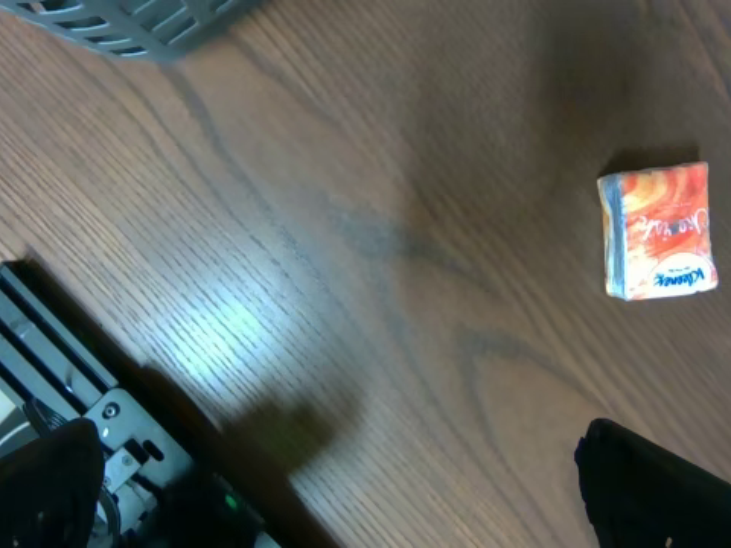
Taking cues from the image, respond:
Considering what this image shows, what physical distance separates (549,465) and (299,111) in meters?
0.275

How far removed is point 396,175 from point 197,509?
0.237 m

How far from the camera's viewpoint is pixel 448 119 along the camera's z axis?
0.307 metres

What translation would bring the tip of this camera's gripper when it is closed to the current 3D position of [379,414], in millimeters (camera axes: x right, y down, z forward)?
(15, 57, 225)

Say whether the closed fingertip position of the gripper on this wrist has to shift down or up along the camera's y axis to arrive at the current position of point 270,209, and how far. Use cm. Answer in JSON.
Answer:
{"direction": "up", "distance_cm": 7.5}

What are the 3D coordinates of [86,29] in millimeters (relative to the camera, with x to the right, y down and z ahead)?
(-128, -112, 217)

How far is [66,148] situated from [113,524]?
23.2 cm

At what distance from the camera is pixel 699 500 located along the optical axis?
68 millimetres

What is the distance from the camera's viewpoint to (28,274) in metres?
0.309

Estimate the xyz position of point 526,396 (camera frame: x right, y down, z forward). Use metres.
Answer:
(0.101, 0.078, 0.320)

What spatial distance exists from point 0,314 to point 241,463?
18.0 cm

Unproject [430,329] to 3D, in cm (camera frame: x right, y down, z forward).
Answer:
(4.0, 3.5, 31.6)

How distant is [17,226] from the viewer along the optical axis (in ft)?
1.013

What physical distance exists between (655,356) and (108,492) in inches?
13.55

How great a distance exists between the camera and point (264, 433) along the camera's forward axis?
32.0cm

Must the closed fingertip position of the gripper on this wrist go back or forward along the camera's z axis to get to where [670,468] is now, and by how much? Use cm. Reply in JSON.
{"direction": "back", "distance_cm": 2.0}

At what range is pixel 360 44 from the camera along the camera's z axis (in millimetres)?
303

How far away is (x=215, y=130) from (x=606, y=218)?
24.5 centimetres

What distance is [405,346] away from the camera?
1.040 ft

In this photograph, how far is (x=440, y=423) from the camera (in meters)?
0.321

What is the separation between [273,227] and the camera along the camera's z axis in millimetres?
311

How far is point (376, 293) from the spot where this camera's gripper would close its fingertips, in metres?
0.221
